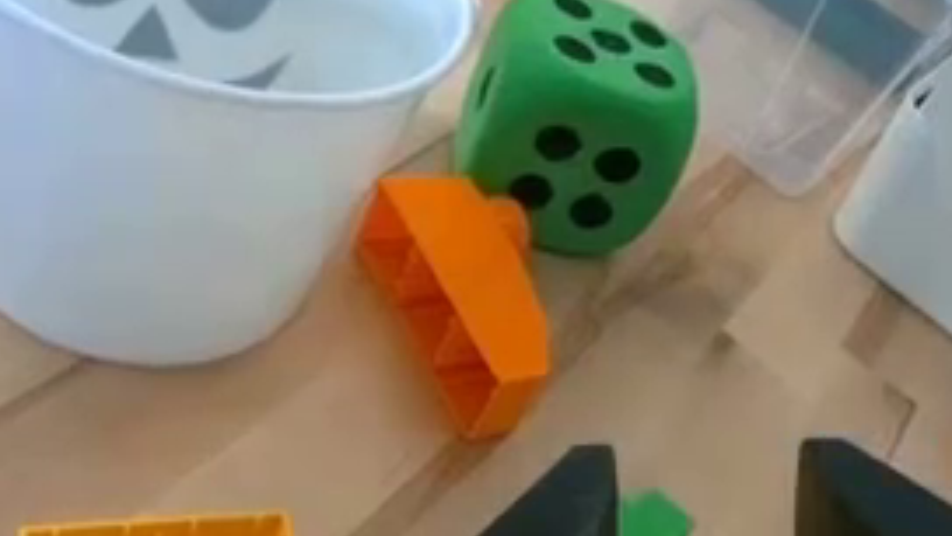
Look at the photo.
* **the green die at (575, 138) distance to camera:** 430 mm.
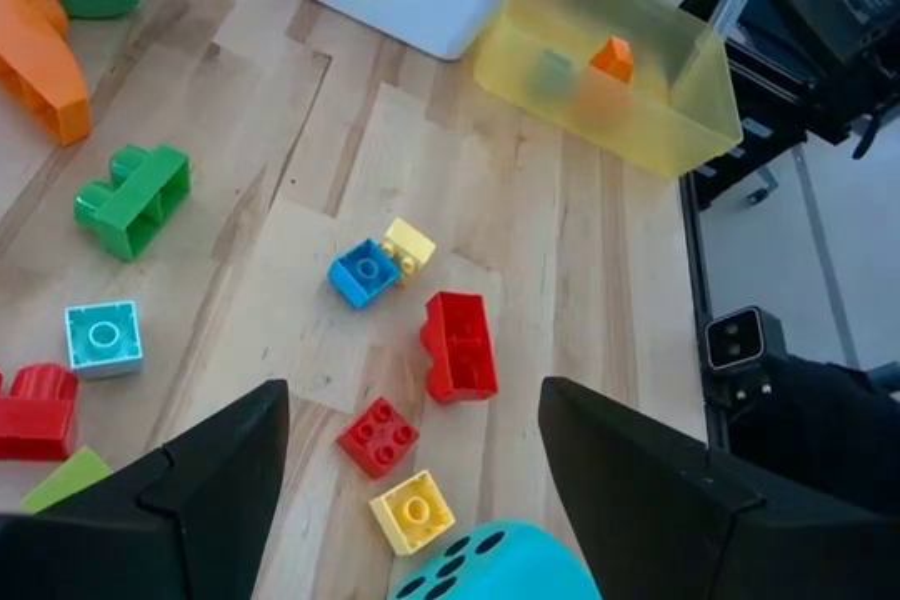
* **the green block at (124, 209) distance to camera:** 287 mm.
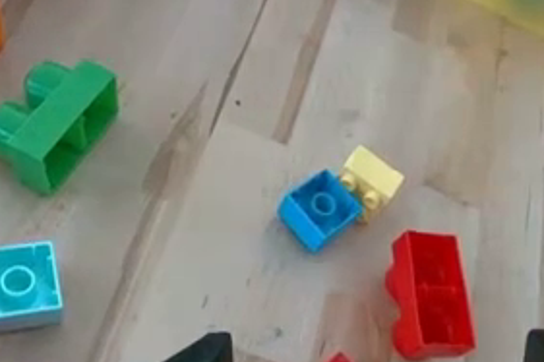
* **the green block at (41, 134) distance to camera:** 287 mm.
